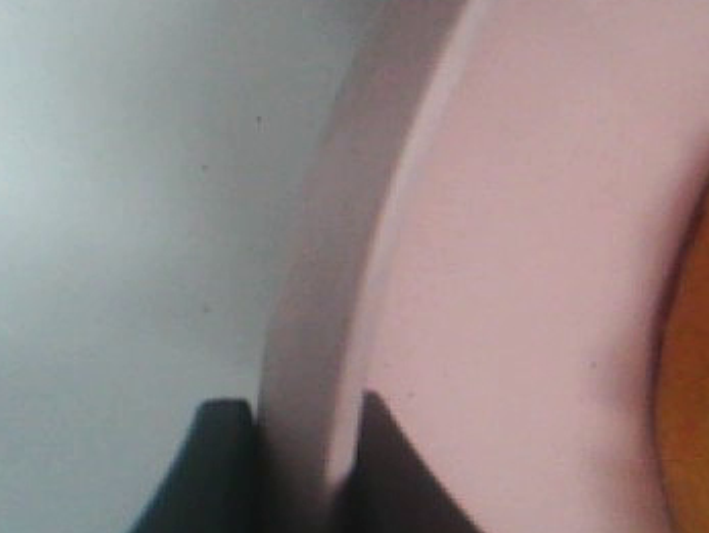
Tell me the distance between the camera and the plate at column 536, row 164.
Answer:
0.152 meters
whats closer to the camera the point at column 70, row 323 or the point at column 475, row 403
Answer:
The point at column 475, row 403
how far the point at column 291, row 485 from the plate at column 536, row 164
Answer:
0.071 meters
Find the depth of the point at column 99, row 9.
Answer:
0.189 meters
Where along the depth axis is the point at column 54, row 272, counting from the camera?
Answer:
0.203 meters
